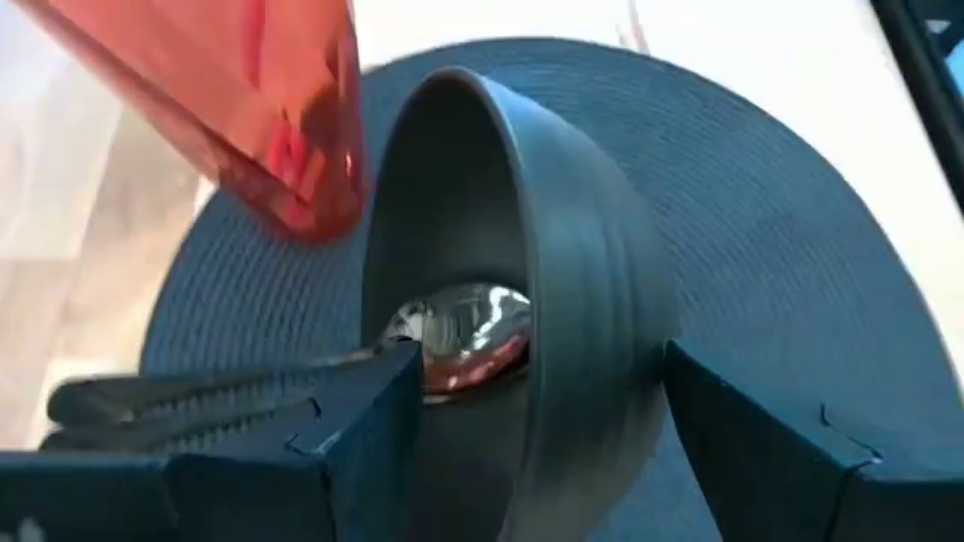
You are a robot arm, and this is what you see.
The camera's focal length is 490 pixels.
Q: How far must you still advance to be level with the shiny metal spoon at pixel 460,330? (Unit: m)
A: The forward distance from the fingertips along the approach axis to the shiny metal spoon at pixel 460,330 is 0.029 meters.
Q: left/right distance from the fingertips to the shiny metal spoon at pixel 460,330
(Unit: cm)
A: The left/right displacement of the shiny metal spoon at pixel 460,330 relative to the tool tip is 1.8 centimeters left.
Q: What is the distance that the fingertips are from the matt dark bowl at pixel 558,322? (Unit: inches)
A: The separation between the fingertips and the matt dark bowl at pixel 558,322 measures 1.0 inches.
